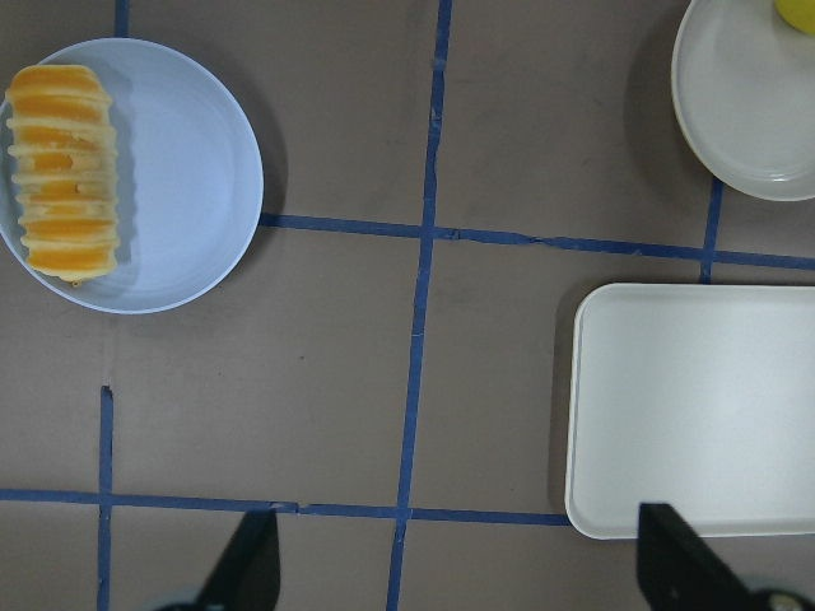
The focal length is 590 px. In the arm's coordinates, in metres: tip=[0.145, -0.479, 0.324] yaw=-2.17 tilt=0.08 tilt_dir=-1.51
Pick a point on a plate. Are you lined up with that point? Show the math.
Plate: at (187, 164)
Going straight down, the gripper lands at: (400, 351)
Error right in the picture ~ -0.163 m
Error up in the picture ~ 0.153 m
Picture right, in the arm's axes = (cos(yaw), sin(yaw)) = (cos(-2.17), sin(-2.17)) = (-0.564, -0.826)
Picture up, in the arm's axes = (-sin(yaw), cos(yaw)) = (0.826, -0.564)
Move = error right * picture right + error up * picture up = -0.163 * (-0.564, -0.826) + 0.153 * (0.826, -0.564) = (0.218, 0.048) m
New position = tip + move = (0.145, -0.479) + (0.218, 0.048) = (0.363, -0.431) m
Distance to move = sqrt(0.218**2 + 0.048**2) = 0.223 m
Lined up (within 0.02 m)? 0.223 >= 0.02, so no
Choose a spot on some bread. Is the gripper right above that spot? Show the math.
Bread: at (64, 149)
Going straight down, the gripper lands at: (400, 351)
Error right in the picture ~ -0.233 m
Error up in the picture ~ 0.156 m
Picture right, in the arm's axes = (cos(yaw), sin(yaw)) = (cos(-2.17), sin(-2.17)) = (-0.564, -0.826)
Picture up, in the arm's axes = (-sin(yaw), cos(yaw)) = (0.826, -0.564)
Move = error right * picture right + error up * picture up = -0.233 * (-0.564, -0.826) + 0.156 * (0.826, -0.564) = (0.260, 0.104) m
New position = tip + move = (0.145, -0.479) + (0.260, 0.104) = (0.405, -0.375) m
Distance to move = sqrt(0.260**2 + 0.104**2) = 0.280 m
Lined up (within 0.02 m)? 0.280 >= 0.02, so no
